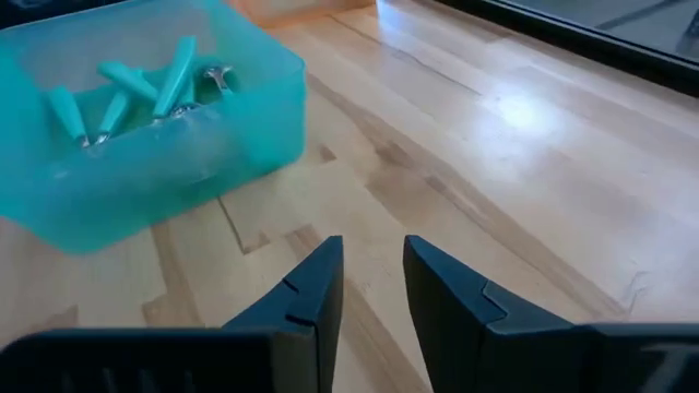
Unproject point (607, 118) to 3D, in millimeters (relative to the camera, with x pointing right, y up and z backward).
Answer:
(200, 60, -270)

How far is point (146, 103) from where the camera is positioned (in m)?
0.31

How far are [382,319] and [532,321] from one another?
12.0cm

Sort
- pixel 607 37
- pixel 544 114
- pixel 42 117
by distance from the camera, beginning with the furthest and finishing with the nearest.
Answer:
1. pixel 607 37
2. pixel 42 117
3. pixel 544 114

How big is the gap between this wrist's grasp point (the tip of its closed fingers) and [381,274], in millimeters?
84

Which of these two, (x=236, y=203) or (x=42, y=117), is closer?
(x=236, y=203)

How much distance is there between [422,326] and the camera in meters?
0.09

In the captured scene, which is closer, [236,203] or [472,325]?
[472,325]

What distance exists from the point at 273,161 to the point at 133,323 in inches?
4.91

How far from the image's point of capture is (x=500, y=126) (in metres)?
0.27

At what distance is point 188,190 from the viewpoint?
0.706ft

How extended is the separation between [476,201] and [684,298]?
0.350ft

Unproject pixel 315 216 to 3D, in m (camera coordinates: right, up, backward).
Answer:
(-0.020, -0.012, -0.221)

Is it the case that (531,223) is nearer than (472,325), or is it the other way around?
(472,325)

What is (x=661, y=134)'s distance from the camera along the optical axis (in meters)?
0.25

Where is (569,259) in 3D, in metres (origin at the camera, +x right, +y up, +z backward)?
(0.118, -0.033, -0.188)

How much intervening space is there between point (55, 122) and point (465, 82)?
37.1 centimetres

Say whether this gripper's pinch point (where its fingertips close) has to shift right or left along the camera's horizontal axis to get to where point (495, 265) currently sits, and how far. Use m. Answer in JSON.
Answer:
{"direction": "right", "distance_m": 0.068}

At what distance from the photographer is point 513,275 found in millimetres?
183

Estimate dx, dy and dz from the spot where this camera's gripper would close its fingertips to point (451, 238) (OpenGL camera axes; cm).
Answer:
(4.9, -0.5, -9.3)

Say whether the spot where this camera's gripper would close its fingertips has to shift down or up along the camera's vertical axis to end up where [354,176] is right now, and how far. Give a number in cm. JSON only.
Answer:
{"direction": "up", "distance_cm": 3.2}

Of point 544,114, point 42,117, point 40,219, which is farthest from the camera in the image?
point 42,117

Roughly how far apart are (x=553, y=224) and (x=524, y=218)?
1.5 cm

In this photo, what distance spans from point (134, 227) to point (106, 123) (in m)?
0.13

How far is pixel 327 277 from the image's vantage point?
77mm

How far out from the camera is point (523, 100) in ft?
0.97

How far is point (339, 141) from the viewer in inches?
10.73
